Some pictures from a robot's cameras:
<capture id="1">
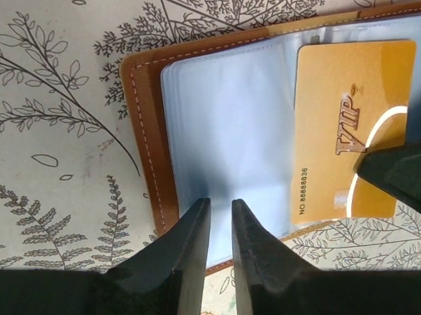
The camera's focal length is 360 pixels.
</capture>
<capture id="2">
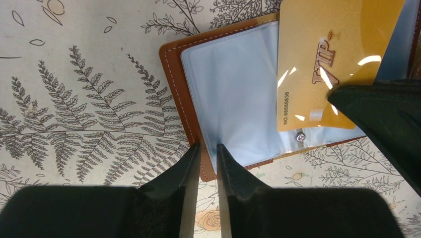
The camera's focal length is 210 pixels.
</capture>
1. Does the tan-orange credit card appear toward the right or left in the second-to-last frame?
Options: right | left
right
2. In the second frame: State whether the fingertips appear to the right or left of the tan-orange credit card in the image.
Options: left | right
left
